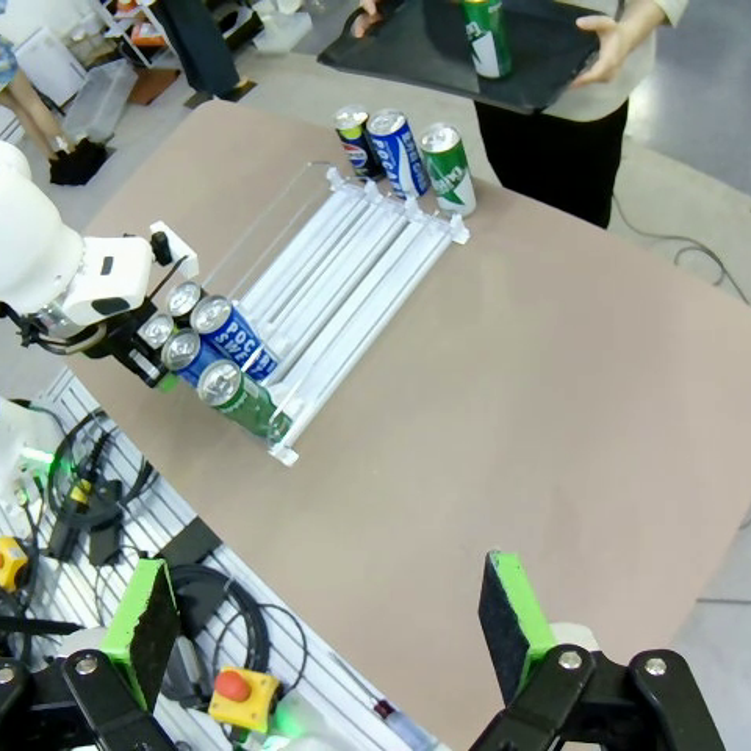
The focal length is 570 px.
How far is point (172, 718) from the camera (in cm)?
74.1
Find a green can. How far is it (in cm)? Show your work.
Location: (226, 390)
Edges: (231, 418), (259, 384)
Size in pixels = sqrt((259 - 231)**2 + (418 - 384)**2) = 44 px
Actual size ~ 4.7 cm
Depth = focal length * actual size / size in pixels = 570 * 4.7 / 44 = 60.9 cm
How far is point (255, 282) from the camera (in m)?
0.821
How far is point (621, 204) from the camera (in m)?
1.646
